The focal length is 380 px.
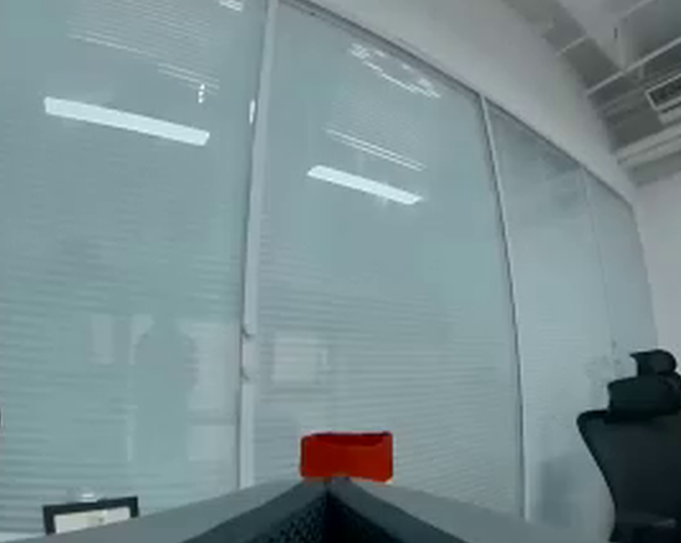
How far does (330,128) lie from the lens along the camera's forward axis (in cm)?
117.3

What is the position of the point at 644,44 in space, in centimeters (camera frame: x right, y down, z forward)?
(253.5, -189.7, 246.5)

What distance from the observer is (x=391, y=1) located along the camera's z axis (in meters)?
1.603

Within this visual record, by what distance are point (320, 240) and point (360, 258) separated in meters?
0.139

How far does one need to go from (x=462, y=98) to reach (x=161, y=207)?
1467 millimetres

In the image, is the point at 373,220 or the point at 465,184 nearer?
the point at 373,220

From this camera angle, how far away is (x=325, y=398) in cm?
93.8

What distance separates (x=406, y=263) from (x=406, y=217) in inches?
6.46

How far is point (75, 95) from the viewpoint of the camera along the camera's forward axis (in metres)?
0.764

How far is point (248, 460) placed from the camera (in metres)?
0.778

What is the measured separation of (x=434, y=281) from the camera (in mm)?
1259

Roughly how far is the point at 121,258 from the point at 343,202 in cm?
63.0

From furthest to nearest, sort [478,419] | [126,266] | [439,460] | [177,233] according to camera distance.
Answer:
[478,419] → [439,460] → [177,233] → [126,266]

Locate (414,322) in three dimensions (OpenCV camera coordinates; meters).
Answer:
(0.228, 0.157, 1.163)

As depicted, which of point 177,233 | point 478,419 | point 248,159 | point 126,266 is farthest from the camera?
point 478,419

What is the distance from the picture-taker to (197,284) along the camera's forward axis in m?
0.836

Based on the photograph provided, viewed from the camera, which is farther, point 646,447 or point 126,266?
point 646,447

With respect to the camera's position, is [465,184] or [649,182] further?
[649,182]

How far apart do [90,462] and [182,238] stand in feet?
1.693

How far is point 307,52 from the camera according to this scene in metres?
1.210

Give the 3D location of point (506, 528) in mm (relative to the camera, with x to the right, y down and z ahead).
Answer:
(39, 59, 75)

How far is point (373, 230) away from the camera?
1.165 meters

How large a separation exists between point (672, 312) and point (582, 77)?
2.173 m
